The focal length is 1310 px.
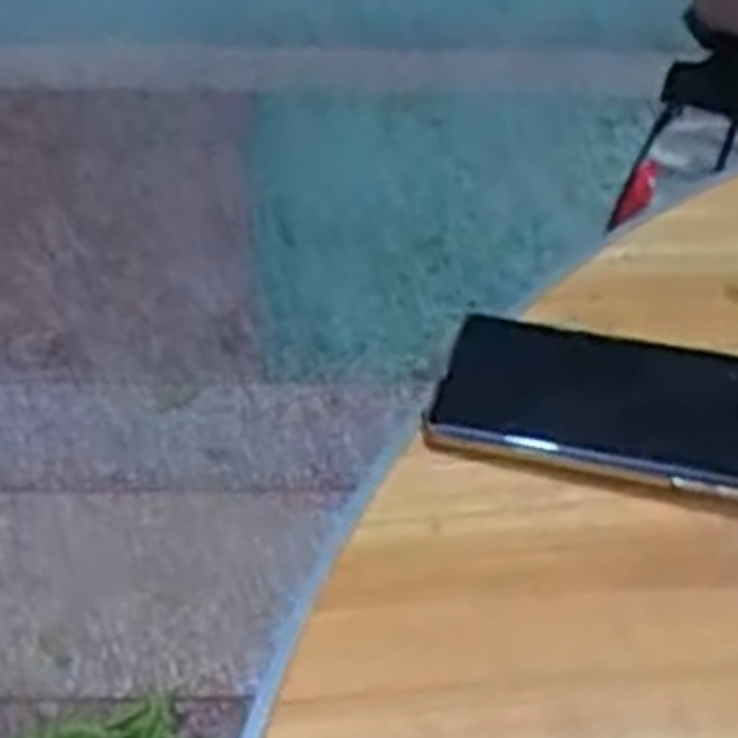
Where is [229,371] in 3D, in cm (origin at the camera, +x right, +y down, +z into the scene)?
(-19.0, 0.6, 177.4)

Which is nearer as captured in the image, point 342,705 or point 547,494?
point 342,705

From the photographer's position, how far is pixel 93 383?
5.589 ft

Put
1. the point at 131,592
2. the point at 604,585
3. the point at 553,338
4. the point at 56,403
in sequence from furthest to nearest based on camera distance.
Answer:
the point at 56,403
the point at 131,592
the point at 553,338
the point at 604,585

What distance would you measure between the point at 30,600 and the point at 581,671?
109.6 cm

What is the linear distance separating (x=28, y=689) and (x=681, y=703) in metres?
1.045

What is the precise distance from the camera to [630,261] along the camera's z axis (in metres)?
0.575

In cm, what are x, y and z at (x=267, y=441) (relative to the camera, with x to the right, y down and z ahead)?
(-13.0, 9.3, 165.7)

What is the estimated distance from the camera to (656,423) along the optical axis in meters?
0.487

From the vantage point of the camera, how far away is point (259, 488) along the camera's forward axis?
5.202 feet

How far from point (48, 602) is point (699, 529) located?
1060 millimetres

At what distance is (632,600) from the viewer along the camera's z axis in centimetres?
41.9

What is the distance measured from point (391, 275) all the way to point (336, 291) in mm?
90

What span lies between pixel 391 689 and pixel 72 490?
47.01 inches

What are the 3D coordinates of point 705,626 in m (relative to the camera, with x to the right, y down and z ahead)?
(0.104, 0.080, 0.410)

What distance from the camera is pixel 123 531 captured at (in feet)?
4.886

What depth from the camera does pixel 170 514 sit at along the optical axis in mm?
1526

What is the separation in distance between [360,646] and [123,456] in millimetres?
1215

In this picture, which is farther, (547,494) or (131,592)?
(131,592)

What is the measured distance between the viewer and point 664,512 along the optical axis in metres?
0.448

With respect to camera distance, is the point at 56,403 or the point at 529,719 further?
the point at 56,403

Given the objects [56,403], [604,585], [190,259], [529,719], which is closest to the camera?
[529,719]

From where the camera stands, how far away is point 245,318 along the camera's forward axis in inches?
72.37
